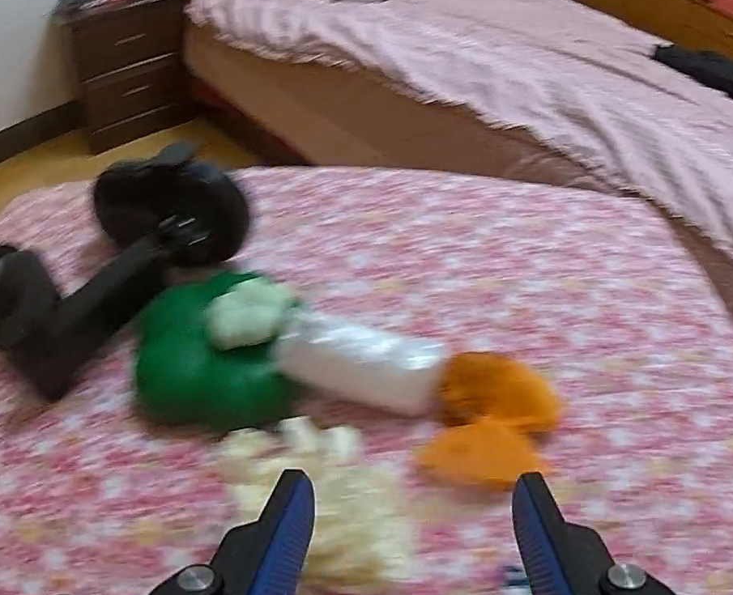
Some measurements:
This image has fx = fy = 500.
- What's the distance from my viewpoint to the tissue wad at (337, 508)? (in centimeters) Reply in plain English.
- 16.0 centimetres.
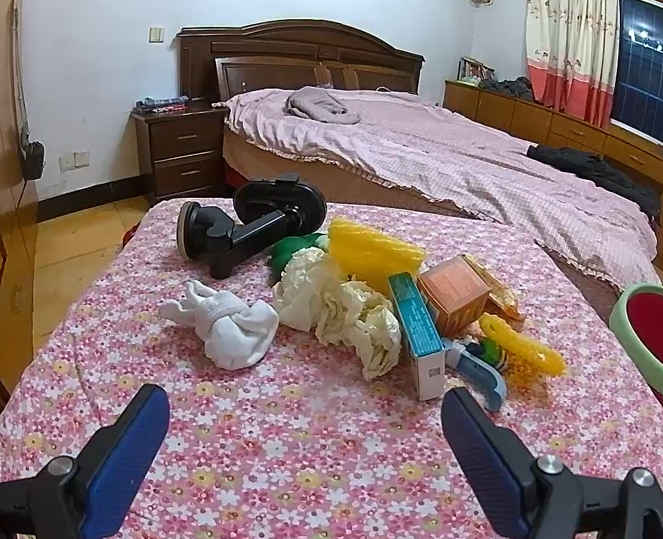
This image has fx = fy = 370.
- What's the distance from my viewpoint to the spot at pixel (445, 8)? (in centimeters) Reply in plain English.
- 276.7 centimetres.
